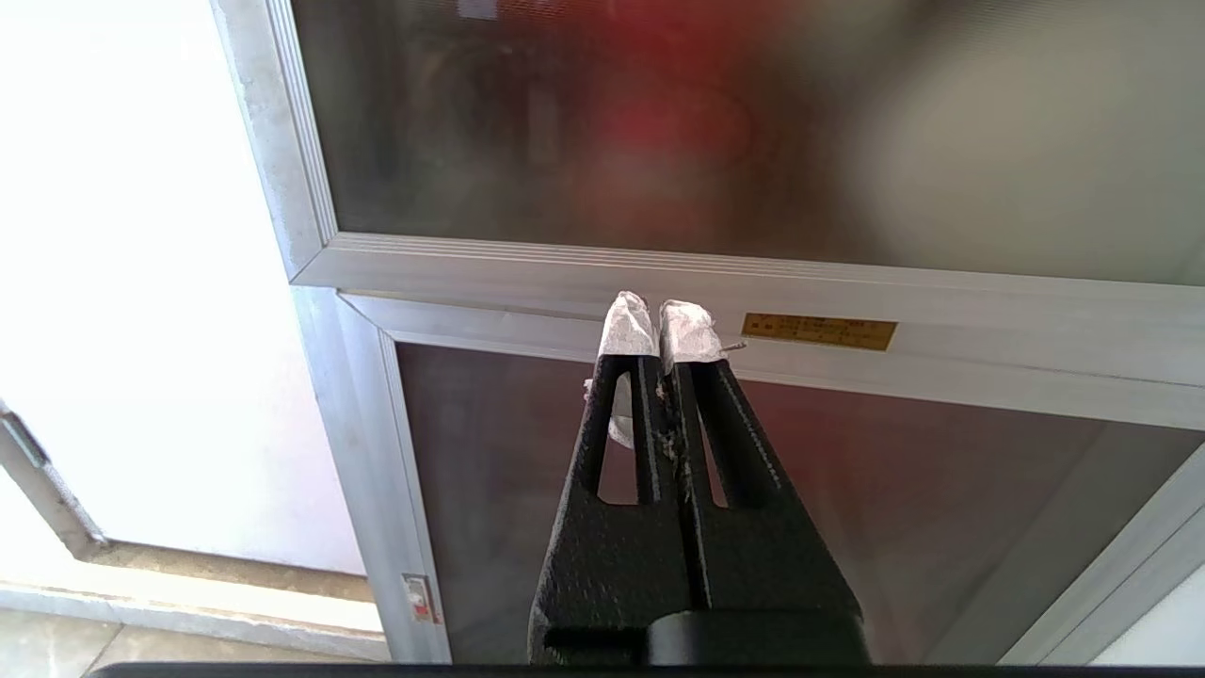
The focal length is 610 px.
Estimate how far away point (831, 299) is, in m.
0.35
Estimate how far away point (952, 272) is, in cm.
35.0
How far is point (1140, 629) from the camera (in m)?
0.50
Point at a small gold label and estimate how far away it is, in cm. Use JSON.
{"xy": [818, 331], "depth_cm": 36.4}
